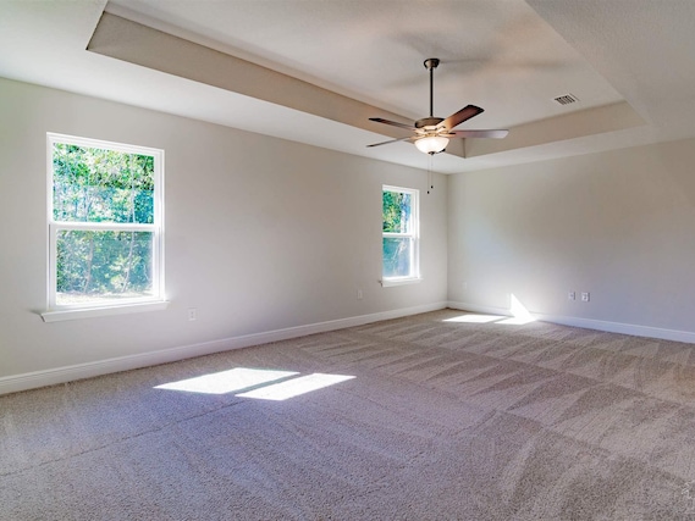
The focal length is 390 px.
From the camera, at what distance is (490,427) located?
2494 mm

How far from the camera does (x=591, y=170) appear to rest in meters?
5.24

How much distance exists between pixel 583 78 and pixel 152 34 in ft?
12.1

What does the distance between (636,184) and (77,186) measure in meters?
6.25

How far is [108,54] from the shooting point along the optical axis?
274cm

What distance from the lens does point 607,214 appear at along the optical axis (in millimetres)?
5125

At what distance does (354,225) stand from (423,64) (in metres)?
2.58

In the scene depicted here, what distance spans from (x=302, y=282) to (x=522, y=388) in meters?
2.84

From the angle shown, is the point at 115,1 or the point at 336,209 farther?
the point at 336,209

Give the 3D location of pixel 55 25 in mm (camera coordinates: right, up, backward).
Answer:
(-1764, 1427, -2403)

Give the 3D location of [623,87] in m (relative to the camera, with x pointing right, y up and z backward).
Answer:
(2.23, 1.40, -3.07)

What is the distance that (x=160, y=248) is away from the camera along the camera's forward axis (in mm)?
3898

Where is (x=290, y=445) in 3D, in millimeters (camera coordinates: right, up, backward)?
(-339, -1102, -2314)

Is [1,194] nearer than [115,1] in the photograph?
No

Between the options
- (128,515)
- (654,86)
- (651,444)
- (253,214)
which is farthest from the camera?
(253,214)

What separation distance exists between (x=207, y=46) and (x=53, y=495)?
311cm

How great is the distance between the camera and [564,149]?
5066 mm

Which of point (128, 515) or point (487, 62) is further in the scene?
point (487, 62)

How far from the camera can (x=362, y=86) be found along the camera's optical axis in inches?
151

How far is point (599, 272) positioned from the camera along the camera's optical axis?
5221 mm

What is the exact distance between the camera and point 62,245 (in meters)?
3.43

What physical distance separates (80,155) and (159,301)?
1482mm

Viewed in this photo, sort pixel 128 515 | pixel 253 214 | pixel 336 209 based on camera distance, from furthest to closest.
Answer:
pixel 336 209 → pixel 253 214 → pixel 128 515
